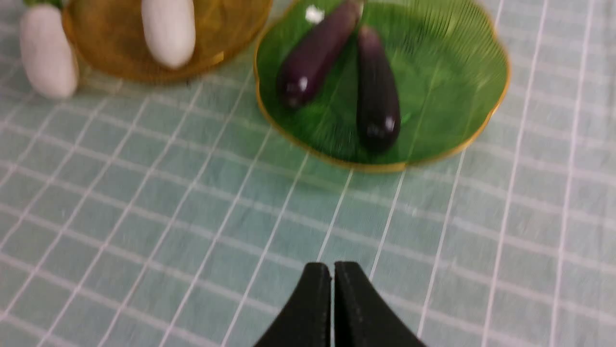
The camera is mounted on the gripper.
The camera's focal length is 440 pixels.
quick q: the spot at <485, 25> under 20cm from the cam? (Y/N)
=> N
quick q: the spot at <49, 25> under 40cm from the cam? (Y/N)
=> N
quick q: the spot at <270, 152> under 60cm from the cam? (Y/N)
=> Y
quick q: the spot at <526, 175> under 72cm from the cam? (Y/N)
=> Y
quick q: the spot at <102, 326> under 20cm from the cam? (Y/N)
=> N
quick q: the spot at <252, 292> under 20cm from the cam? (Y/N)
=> N
